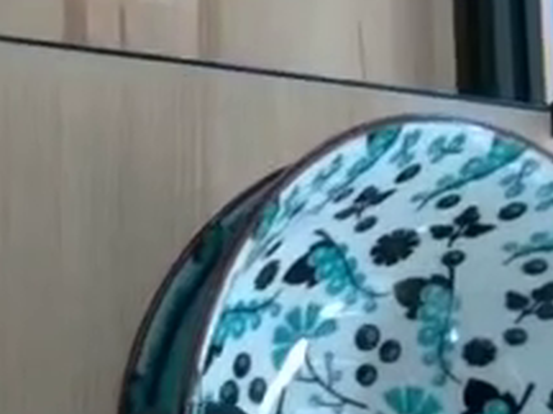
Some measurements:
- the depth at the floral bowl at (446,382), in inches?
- 7.5 inches
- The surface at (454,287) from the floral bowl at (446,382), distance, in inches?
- 0.8 inches
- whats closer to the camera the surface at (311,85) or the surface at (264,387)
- the surface at (264,387)
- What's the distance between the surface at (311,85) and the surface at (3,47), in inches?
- 3.4 inches
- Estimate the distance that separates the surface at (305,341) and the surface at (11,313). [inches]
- 2.7 inches
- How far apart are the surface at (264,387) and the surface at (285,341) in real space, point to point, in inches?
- 0.4 inches
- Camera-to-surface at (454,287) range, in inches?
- 7.5 inches
